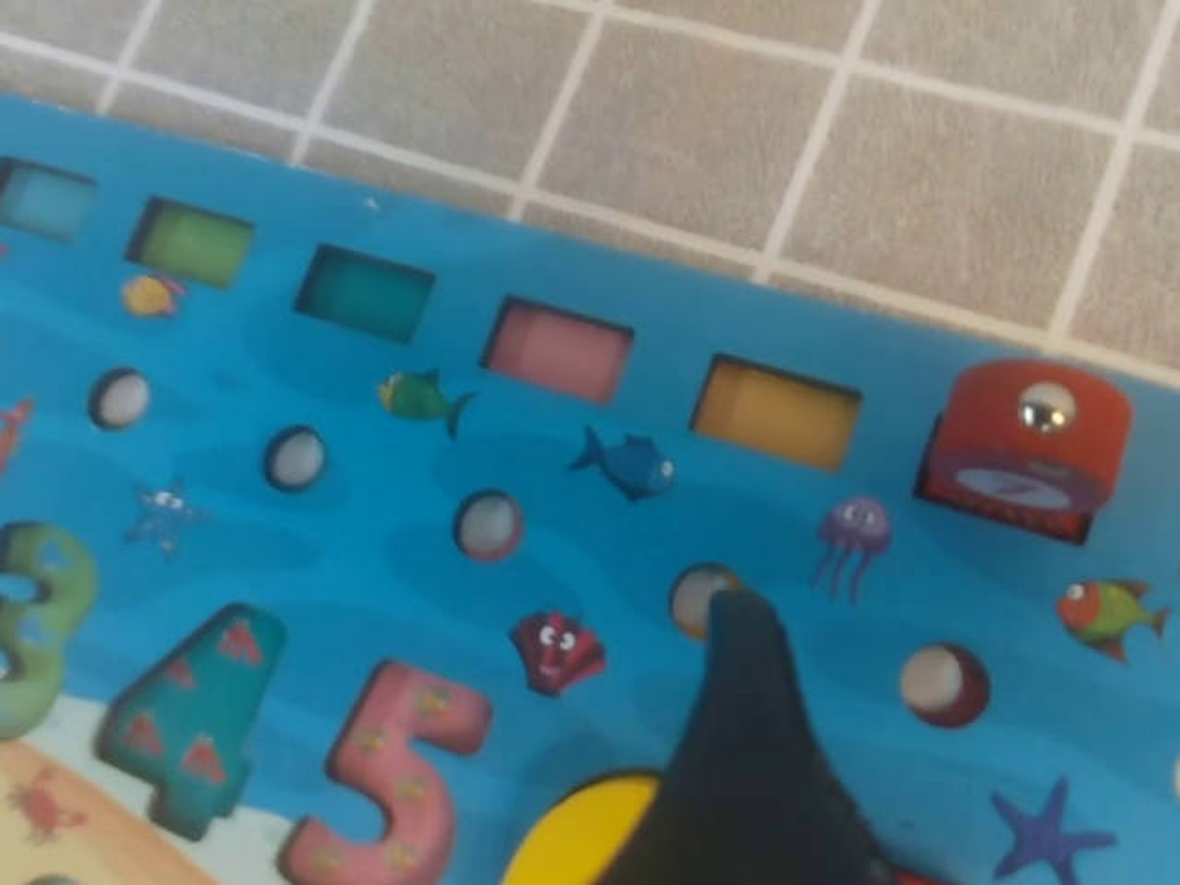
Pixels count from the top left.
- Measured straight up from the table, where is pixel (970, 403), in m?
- 0.033 m.
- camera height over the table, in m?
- 0.182 m.
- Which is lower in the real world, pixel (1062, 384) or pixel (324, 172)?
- Pixel (324, 172).
